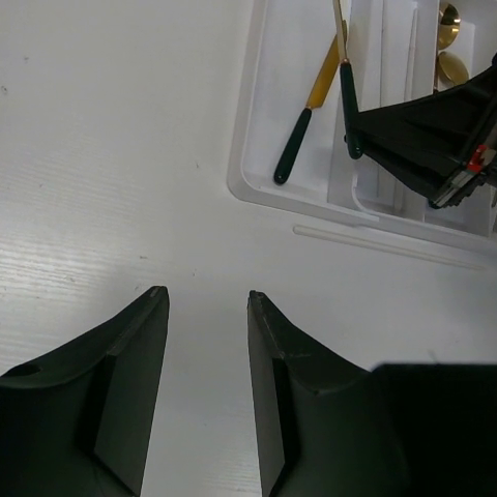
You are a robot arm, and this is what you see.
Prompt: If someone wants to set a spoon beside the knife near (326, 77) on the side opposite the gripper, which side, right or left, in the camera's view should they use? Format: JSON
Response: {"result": "right"}

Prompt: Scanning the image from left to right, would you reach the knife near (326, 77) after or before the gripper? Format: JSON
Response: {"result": "after"}

